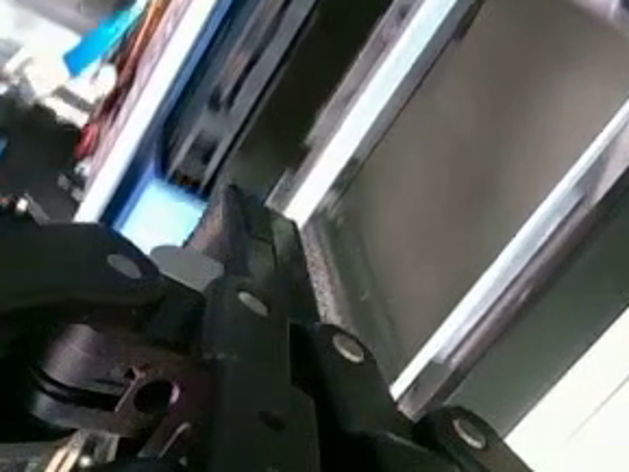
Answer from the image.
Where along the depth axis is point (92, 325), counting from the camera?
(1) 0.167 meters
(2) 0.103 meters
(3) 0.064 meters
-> 2
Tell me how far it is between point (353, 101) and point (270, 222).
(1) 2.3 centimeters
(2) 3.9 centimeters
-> 2
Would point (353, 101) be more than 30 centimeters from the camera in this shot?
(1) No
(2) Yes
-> 1
